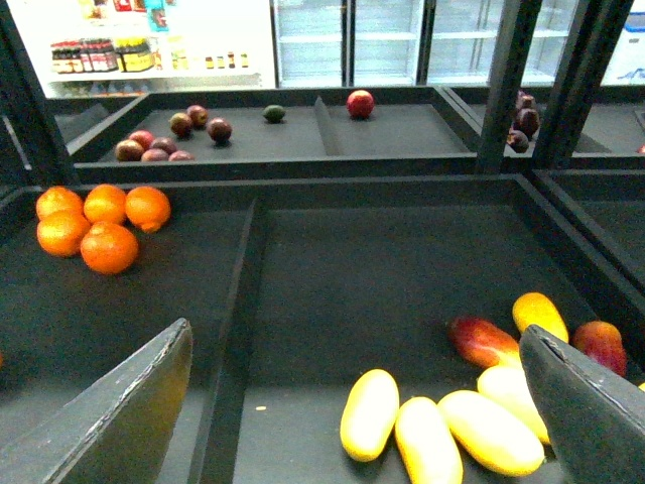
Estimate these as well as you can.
Which one is farther, camera-wise: the dark green fruit at (273, 112) or pixel (254, 359)? Answer: dark green fruit at (273, 112)
How far is the dark green fruit at (273, 112) to pixel (564, 448)? (Unit: mm) Just the number. Answer: 1524
Along the viewing direction, how far away is pixel (462, 436)? (Unit: mm) Just the number. Answer: 473
Is pixel (521, 309) less than 1000 mm away from where the picture was taken? (yes/no) Answer: Yes.
Depth estimate for pixel (241, 140), please. (Unit: mm) Just the number. Answer: 1356
Report the depth value at pixel (564, 448). (Unit: mm) Just the number. Answer: 85
Please tell me whether pixel (133, 226) or pixel (43, 380) is farther from the camera. Answer: pixel (133, 226)
